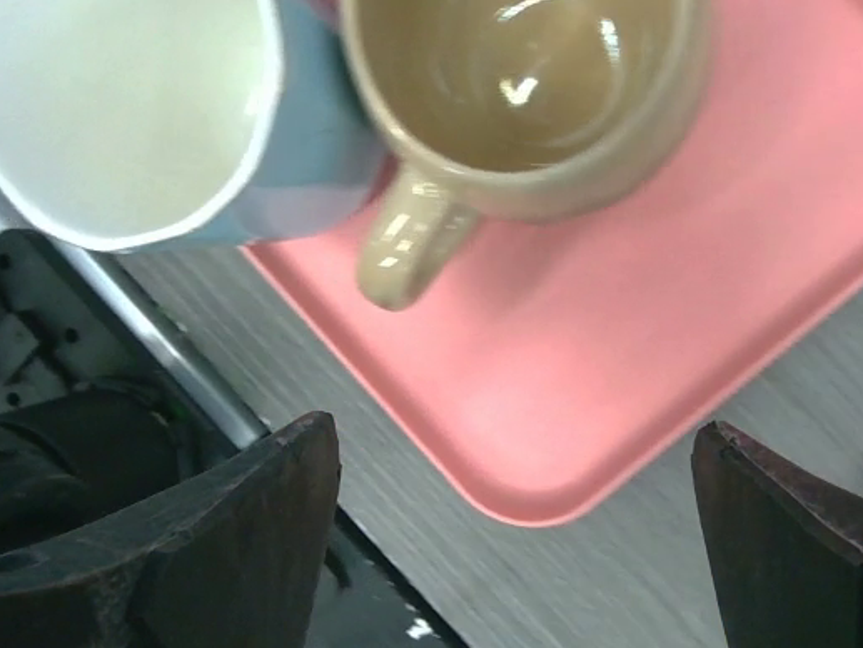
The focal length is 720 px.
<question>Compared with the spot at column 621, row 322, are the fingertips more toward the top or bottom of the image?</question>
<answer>The fingertips are closer to the bottom edge than the spot at column 621, row 322.</answer>
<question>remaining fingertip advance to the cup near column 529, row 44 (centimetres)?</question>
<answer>Looks like 15.8 centimetres.</answer>
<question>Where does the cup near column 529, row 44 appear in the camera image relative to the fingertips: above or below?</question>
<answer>The cup near column 529, row 44 appears above the fingertips in the camera image.</answer>
